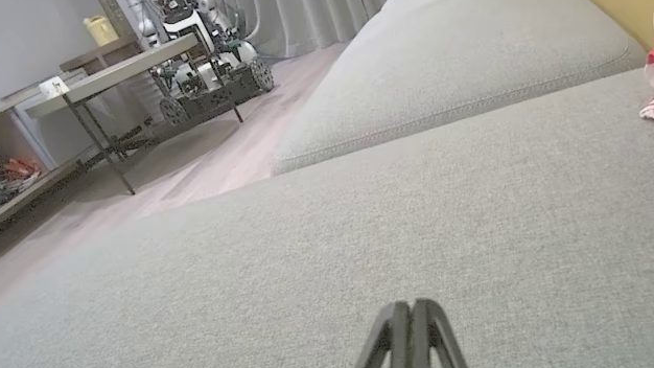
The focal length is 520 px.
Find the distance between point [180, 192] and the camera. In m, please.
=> 2.18
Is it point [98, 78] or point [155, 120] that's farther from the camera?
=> point [155, 120]
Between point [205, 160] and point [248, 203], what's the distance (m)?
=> 2.00
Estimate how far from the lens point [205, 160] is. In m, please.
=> 2.47
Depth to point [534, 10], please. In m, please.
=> 0.89
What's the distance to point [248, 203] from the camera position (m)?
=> 0.53
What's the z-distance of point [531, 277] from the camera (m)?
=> 0.25
